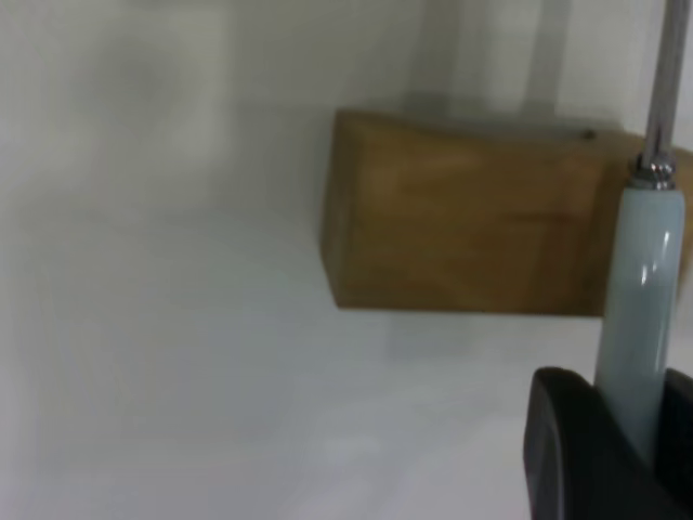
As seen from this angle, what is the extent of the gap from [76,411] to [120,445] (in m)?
0.013

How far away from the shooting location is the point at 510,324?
0.159m

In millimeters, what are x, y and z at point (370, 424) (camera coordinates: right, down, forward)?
(4, 39, 163)

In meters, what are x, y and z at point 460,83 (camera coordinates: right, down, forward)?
(0.022, -0.038, 0.137)

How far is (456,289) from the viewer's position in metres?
0.117

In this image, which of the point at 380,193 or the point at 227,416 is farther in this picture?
the point at 227,416

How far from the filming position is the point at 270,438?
0.526 ft

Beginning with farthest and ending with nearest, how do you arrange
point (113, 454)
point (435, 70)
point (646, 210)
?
point (113, 454) → point (435, 70) → point (646, 210)

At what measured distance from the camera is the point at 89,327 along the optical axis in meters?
0.143

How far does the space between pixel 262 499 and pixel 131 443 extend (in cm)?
3.5

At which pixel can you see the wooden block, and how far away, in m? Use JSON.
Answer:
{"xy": [467, 218], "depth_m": 0.113}

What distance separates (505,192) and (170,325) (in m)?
0.078

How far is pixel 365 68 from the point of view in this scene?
13.3 cm

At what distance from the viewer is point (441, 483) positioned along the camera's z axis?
6.82 inches

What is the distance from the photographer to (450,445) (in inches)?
6.66

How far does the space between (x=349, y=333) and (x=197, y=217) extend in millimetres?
43

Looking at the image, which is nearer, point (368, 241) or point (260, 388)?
point (368, 241)

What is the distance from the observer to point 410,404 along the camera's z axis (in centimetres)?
16.3
